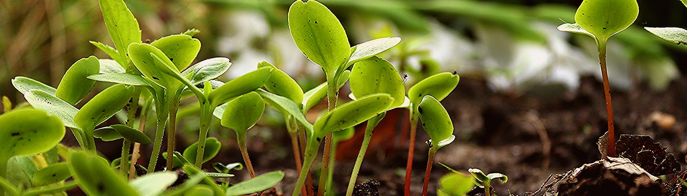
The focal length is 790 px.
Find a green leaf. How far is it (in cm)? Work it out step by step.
Position in the image: (352, 113)
Endpoints: (314, 130), (393, 98)
Apparent size = √((393 - 314)² + (130 - 98)²) = 85 px
Actual size ≈ 2.6 cm
Depth = focal length · actual size / apparent size = 790 · 2.6 / 85 = 24.2 cm
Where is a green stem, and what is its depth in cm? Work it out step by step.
Position in the image: (607, 96)
Endpoints: (602, 39), (613, 156)
Apparent size = √((613 - 602)² + (156 - 39)²) = 118 px
Actual size ≈ 4.2 cm
Depth = focal length · actual size / apparent size = 790 · 4.2 / 118 = 28.1 cm
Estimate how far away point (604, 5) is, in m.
0.26
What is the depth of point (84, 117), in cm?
25.4
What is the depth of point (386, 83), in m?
0.27
